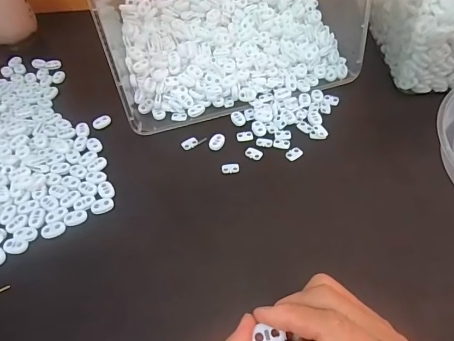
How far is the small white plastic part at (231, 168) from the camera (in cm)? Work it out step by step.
Endpoints: (221, 169), (239, 168)
Actual size ≈ 2.0 cm
Size in pixels = √((239 - 221)² + (169 - 168)²) = 18 px
Focal length ≈ 370 px
Depth = focal length · actual size / size in pixels = 370 · 2.0 / 18 = 41.1 cm
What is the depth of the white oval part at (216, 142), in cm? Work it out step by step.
Endpoints: (216, 133), (216, 151)
Actual size ≈ 2.0 cm
Size in pixels = 151 - 133 = 18 px
Depth = focal length · actual size / size in pixels = 370 · 2.0 / 18 = 41.1 cm
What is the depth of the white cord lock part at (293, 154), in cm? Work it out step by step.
Endpoints: (286, 158), (301, 150)
Actual size ≈ 1.9 cm
Size in pixels = √((301 - 286)² + (158 - 150)²) = 17 px
Depth = focal length · actual size / size in pixels = 370 · 1.9 / 17 = 41.4 cm
